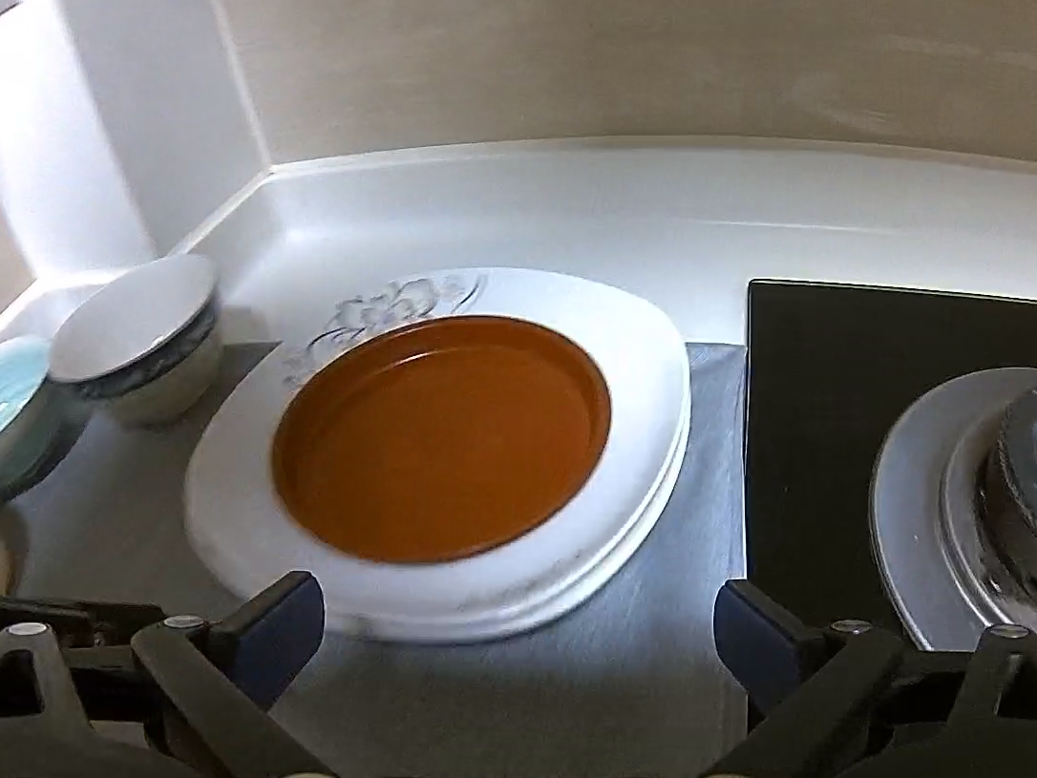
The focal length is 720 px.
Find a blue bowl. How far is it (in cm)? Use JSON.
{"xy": [13, 449], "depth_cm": 32.8}
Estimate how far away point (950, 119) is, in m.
0.366
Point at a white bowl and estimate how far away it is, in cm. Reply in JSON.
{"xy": [125, 333], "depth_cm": 39.4}
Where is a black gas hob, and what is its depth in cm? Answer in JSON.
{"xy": [841, 359], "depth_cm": 32.5}
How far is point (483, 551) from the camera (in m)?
0.249
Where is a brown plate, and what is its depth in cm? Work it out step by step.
Location: (438, 440)
Edges: (278, 494), (605, 385)
Span in pixels = sqrt((605 - 278)**2 + (494 - 385)**2) = 345 px
Real span ~ 14.6 cm
Depth = focal length * real span / span in pixels = 720 * 14.6 / 345 = 30.5 cm
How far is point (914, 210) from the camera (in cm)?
39.8
